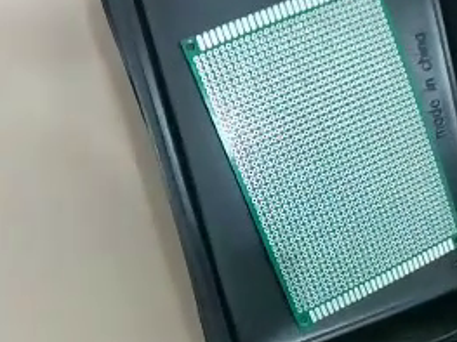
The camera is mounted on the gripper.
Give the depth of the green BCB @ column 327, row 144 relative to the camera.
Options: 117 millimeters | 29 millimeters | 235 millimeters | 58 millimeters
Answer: 235 millimeters
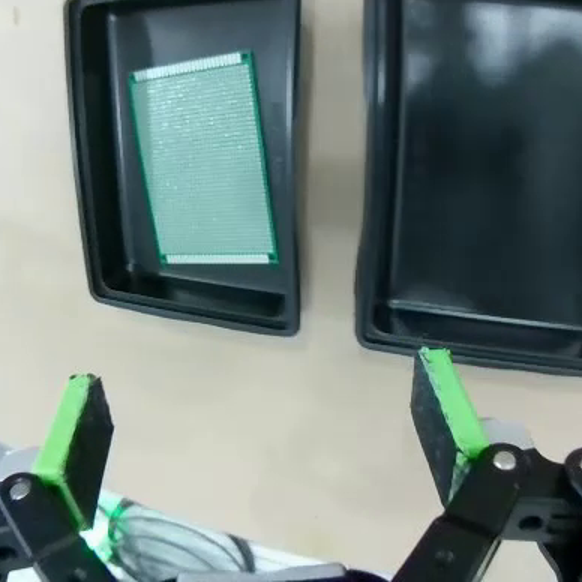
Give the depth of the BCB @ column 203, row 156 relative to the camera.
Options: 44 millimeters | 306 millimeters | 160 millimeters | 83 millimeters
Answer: 306 millimeters
